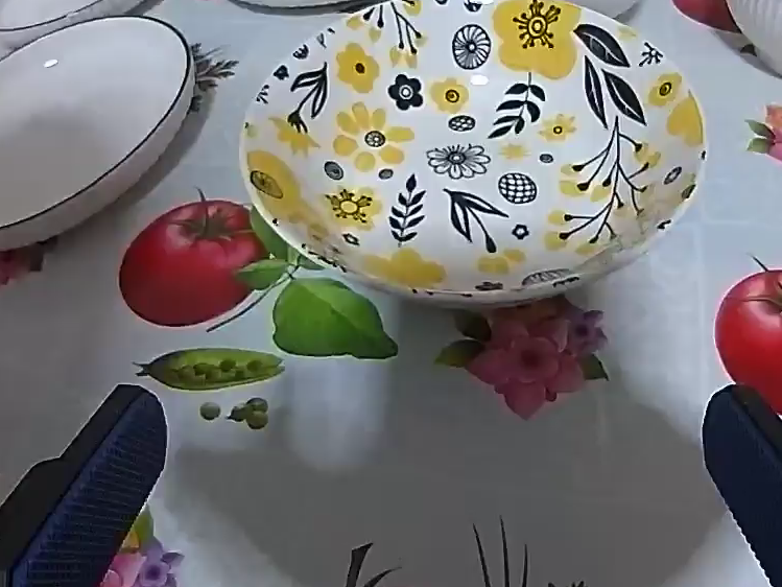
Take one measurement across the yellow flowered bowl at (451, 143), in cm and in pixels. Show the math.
True span ≈ 17.3 cm
Edge pixels: (241, 141), (702, 152)
Span in the image = √((702 - 241)² + (152 - 141)²) = 461 px
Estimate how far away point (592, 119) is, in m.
0.28
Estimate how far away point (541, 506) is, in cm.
18.3
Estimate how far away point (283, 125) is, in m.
0.26
